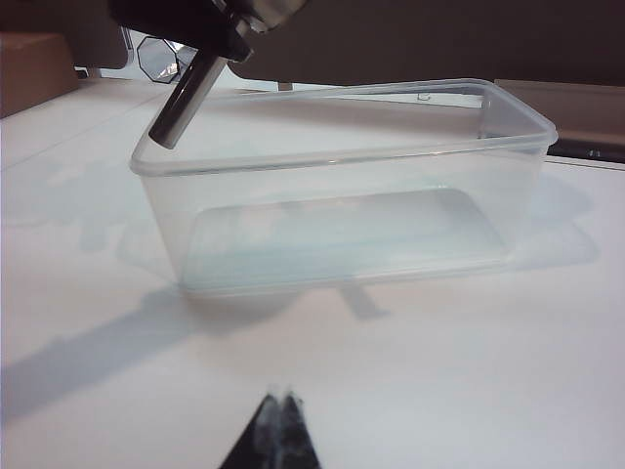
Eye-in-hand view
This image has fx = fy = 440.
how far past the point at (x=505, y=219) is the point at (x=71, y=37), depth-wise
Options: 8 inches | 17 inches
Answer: 17 inches
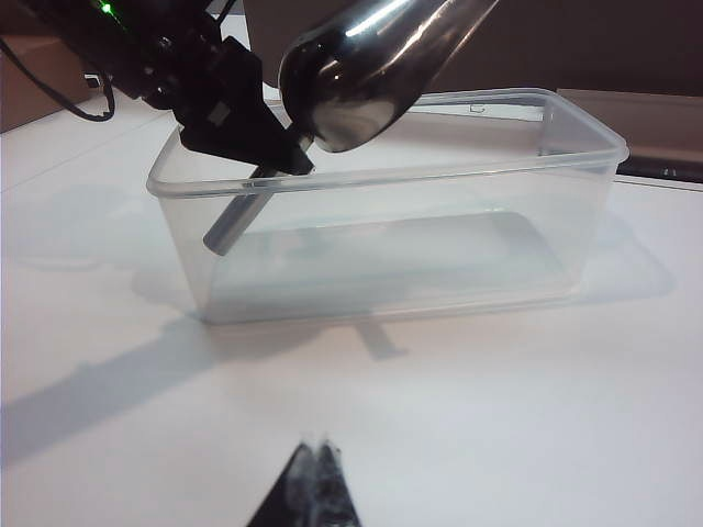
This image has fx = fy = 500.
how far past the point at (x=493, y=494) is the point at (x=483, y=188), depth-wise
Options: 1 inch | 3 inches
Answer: 3 inches
